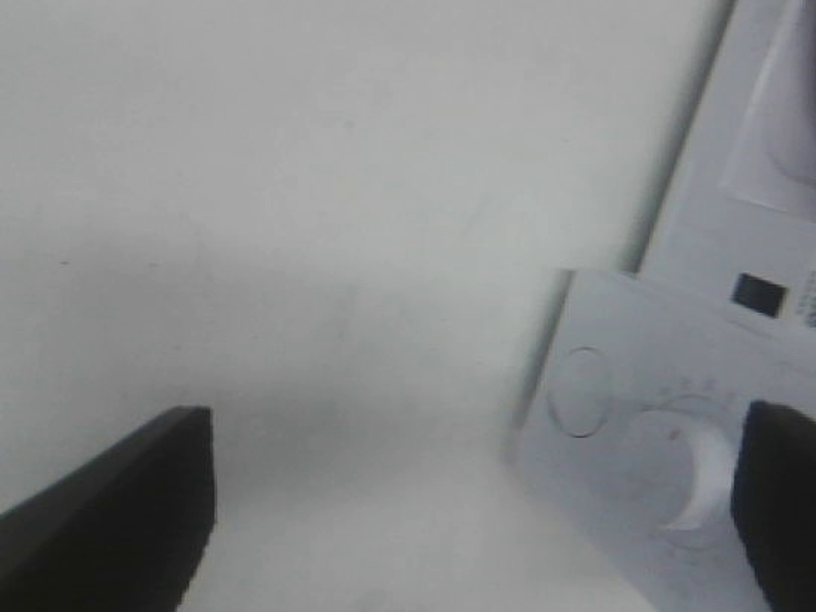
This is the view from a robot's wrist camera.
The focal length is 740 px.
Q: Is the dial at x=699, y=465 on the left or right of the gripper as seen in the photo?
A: Confirmed: right.
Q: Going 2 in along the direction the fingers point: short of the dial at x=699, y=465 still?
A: yes
